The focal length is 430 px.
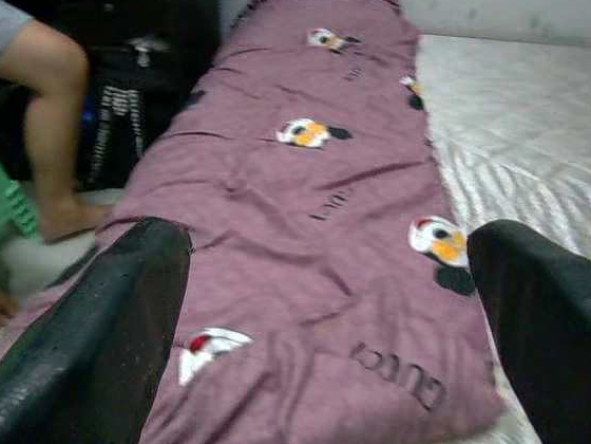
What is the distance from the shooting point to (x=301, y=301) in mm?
486

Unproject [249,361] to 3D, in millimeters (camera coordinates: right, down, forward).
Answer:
(-39, 118, 370)

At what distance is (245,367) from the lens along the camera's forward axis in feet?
1.199

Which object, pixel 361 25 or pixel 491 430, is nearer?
pixel 491 430

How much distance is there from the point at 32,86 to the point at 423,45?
1027mm

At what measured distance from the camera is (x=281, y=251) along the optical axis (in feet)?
1.756

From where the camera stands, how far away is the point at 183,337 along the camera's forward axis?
0.439 m

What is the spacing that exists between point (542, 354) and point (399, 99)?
869 millimetres

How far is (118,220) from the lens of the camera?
603 mm

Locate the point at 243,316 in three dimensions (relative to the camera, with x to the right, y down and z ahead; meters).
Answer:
(-0.056, 0.100, 0.462)

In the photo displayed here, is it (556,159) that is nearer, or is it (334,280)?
(334,280)

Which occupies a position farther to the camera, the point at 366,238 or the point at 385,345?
the point at 366,238

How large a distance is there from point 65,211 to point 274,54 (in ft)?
2.150

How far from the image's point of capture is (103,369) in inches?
2.42

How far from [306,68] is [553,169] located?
0.566 metres

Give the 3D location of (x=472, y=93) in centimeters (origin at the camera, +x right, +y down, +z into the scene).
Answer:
(41.5, -30.1, 100.1)

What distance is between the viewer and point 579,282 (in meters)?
0.069

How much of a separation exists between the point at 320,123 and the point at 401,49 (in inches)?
17.87

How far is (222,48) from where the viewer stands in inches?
45.21

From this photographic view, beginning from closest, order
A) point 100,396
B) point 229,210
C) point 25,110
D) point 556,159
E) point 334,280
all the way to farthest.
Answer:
point 100,396 → point 334,280 → point 229,210 → point 556,159 → point 25,110

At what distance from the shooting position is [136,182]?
683 millimetres

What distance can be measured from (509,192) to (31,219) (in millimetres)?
1148

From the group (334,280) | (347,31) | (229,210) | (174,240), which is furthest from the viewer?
(347,31)
